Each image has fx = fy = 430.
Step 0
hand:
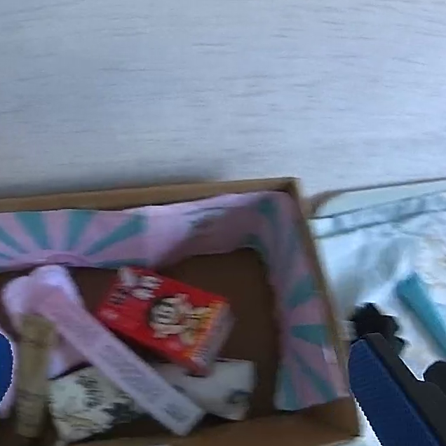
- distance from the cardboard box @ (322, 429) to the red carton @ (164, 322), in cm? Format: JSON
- {"estimate_cm": 13.4}
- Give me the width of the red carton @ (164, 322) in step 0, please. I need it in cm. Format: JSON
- {"estimate_cm": 5.5}
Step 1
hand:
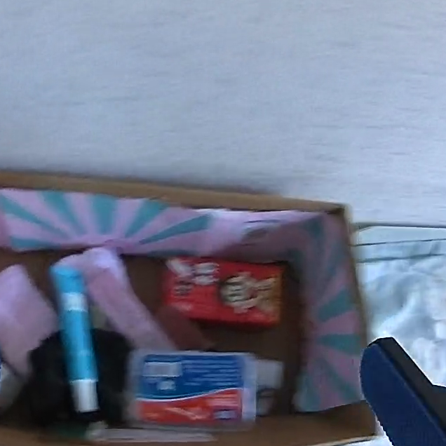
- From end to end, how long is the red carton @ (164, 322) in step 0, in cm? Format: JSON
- {"estimate_cm": 9.4}
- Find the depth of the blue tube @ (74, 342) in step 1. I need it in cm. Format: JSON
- {"estimate_cm": 28.2}
